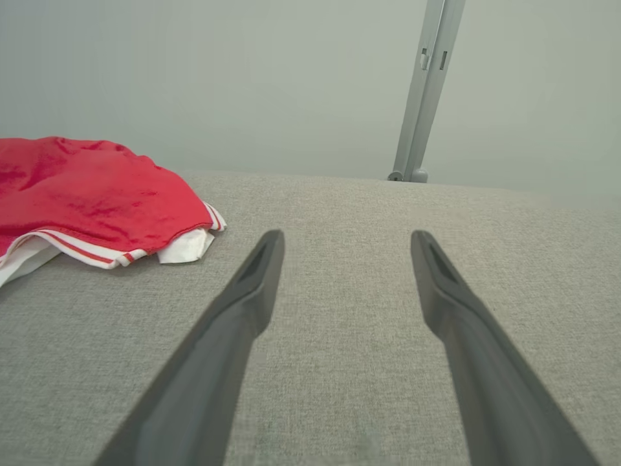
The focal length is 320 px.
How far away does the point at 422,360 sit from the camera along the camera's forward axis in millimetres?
188

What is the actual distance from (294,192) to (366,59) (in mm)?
391

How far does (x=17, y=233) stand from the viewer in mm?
231

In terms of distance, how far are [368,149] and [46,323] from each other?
0.613 m

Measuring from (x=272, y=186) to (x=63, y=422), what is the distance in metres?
0.252

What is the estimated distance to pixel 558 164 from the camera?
679mm

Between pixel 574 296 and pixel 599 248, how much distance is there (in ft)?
0.355

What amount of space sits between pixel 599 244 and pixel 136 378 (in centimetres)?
41.5

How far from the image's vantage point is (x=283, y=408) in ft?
0.544

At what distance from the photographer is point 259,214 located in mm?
300

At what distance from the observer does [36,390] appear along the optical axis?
0.548 ft

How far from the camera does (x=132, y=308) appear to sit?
0.209m

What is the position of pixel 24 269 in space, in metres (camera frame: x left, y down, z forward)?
(0.195, 0.025, 0.226)

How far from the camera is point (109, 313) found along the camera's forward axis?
0.671 ft

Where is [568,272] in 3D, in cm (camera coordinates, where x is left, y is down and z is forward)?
(-22.6, 3.5, 25.7)

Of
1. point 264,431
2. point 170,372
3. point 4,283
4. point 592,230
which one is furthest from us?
point 592,230

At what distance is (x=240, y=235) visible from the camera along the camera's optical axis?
272 millimetres

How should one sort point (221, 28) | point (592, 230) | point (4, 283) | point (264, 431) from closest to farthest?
1. point (264, 431)
2. point (4, 283)
3. point (592, 230)
4. point (221, 28)

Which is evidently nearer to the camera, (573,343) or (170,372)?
(170,372)

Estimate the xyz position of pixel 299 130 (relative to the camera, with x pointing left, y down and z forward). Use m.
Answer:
(0.022, -0.212, 0.651)

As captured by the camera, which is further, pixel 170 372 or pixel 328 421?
pixel 328 421

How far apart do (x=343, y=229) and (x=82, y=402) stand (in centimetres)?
20.8

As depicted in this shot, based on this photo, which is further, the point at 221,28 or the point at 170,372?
the point at 221,28
